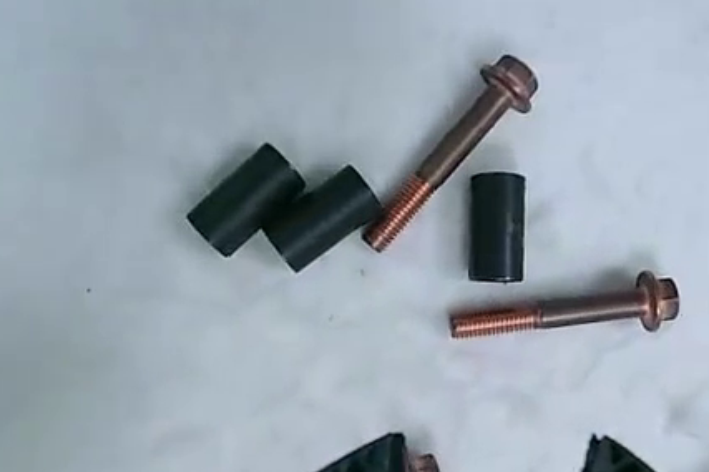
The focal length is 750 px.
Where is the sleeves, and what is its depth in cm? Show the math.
Location: (498, 228)
Edge pixels: (495, 281), (497, 171)
Size in pixels = sqrt((497 - 495)^2 + (281 - 171)^2) = 110 px
Actual size: about 3.4 cm
Distance from the camera = focal length * actual size / size in pixels = 750 * 3.4 / 110 = 23.2 cm
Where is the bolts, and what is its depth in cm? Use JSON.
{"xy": [445, 153], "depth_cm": 23.2}
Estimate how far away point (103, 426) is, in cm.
23.2
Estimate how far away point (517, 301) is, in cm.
24.6
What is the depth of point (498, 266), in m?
0.231
